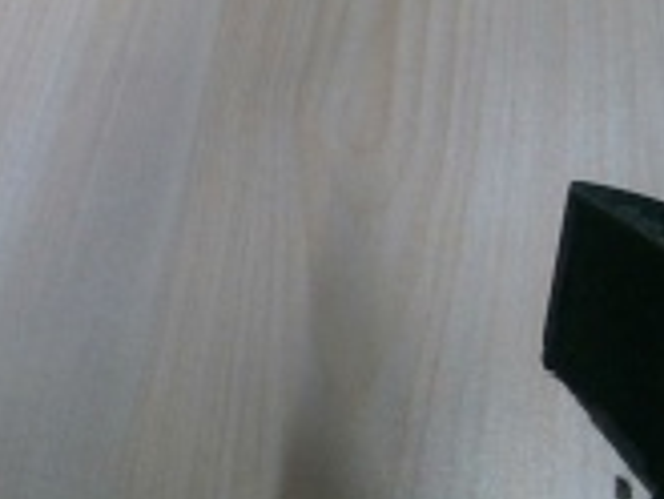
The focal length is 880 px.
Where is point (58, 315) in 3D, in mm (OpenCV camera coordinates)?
(-51, 13, 159)

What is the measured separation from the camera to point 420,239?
0.575ft

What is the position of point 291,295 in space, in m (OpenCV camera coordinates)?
(-0.008, 0.009, 0.167)

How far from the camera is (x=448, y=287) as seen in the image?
17.2cm

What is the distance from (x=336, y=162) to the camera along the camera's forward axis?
18.1cm

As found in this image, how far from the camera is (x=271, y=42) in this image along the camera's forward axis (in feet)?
0.632

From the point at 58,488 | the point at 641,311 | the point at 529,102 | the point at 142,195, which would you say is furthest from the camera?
the point at 529,102

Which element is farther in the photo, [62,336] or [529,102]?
[529,102]

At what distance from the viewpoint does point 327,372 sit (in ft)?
0.529

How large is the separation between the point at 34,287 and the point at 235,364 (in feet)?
0.135

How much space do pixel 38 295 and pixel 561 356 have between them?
9.7 cm

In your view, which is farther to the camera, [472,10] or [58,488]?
[472,10]

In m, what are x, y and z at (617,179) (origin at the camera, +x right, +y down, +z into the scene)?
(0.056, -0.014, 0.186)

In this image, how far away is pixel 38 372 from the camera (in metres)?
0.154

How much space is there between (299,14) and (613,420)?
0.417ft

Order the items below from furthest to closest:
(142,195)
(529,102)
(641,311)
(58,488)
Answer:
(529,102) → (142,195) → (58,488) → (641,311)

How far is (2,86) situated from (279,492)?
0.336ft

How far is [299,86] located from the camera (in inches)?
7.42

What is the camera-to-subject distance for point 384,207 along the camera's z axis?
17.7cm

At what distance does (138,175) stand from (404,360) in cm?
6.3

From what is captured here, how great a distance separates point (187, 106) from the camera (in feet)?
0.600

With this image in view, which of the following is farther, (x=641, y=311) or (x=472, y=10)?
(x=472, y=10)

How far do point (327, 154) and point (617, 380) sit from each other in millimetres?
95
